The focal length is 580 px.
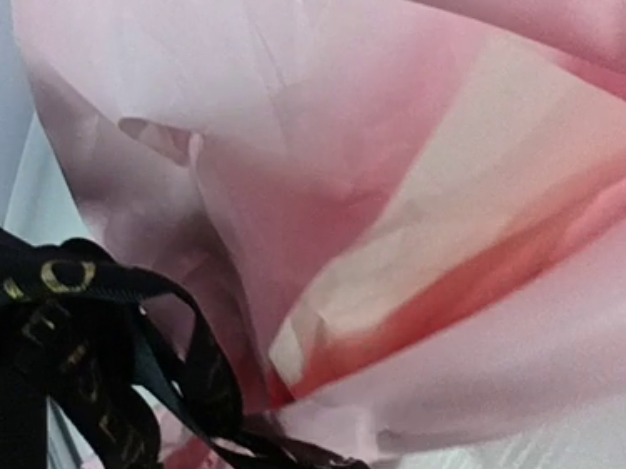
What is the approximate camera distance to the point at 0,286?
0.092 meters

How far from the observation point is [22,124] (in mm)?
558

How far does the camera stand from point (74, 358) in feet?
0.321

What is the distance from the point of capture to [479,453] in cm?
15.3

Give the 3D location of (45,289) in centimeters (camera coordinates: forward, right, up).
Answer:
(9.4, -4.7, -1.0)

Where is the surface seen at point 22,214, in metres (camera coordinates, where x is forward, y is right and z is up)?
(0.531, -0.293, 0.018)

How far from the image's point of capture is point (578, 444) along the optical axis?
13.5 cm

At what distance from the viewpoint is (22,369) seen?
0.091 m

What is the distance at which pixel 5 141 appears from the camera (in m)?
0.554

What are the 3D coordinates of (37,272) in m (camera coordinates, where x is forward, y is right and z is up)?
(0.094, -0.049, -0.007)

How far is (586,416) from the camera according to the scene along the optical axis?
134 mm

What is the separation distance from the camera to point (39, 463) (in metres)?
0.081
